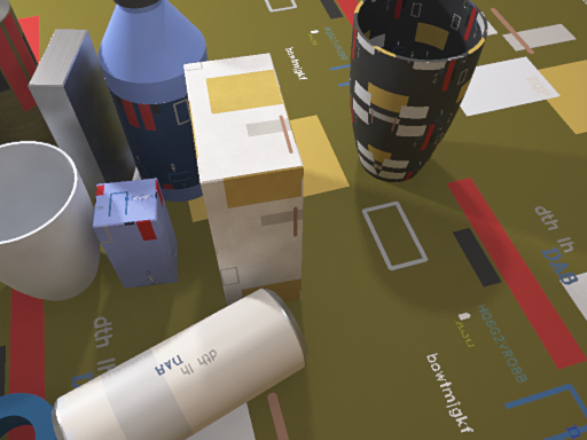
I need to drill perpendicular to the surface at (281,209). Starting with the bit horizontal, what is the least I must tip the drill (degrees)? 0
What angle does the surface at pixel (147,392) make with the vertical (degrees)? 80
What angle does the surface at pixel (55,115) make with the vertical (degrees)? 0
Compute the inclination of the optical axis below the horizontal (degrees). 54
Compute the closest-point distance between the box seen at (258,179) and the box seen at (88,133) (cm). 6.8
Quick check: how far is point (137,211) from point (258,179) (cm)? 9.8
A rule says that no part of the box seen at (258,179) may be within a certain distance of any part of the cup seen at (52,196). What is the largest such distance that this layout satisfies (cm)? 7.1
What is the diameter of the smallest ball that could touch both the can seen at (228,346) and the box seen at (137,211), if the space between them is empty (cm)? 5.1
